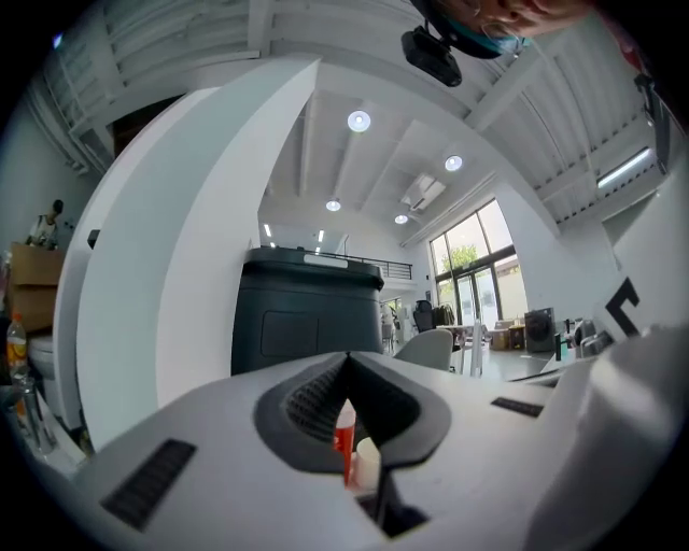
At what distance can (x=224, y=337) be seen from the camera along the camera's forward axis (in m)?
0.276

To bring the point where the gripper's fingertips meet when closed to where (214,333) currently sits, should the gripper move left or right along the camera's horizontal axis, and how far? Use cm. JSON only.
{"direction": "left", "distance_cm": 24.4}

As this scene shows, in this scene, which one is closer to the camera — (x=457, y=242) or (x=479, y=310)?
(x=479, y=310)

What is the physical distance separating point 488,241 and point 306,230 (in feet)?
20.746

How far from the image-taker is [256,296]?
0.418m

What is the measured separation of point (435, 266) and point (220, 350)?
722.4 cm

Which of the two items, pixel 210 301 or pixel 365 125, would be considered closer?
pixel 210 301

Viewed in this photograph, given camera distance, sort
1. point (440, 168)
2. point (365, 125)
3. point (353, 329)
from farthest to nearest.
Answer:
point (440, 168)
point (365, 125)
point (353, 329)

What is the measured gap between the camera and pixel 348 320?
0.489 m

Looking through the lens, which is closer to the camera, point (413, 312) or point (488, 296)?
point (413, 312)

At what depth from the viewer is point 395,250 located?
22.471ft

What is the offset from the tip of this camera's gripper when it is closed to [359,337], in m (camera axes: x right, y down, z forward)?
(0.034, 0.144, 0.378)

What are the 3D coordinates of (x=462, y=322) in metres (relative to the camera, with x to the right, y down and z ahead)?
(4.019, 1.657, 4.784)

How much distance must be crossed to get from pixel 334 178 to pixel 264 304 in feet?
19.597

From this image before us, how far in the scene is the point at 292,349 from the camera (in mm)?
403

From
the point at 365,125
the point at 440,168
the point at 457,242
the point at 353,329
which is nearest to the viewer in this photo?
the point at 353,329

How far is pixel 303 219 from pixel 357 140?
332.5 cm

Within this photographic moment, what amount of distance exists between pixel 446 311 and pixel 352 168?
226.91 inches

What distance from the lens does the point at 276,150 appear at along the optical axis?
0.453 metres

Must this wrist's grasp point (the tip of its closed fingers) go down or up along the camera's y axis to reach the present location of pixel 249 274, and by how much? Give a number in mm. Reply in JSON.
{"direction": "up", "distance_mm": 52}

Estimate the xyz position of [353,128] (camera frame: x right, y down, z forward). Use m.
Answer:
(0.184, -3.347, 2.985)

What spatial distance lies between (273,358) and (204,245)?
1.069ft

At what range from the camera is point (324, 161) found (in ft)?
15.420

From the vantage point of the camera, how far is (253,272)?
0.434 m

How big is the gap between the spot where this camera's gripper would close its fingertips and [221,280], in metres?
0.287

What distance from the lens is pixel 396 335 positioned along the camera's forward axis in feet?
18.739

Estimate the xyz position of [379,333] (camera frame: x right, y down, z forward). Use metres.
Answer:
(0.120, 0.209, 0.551)
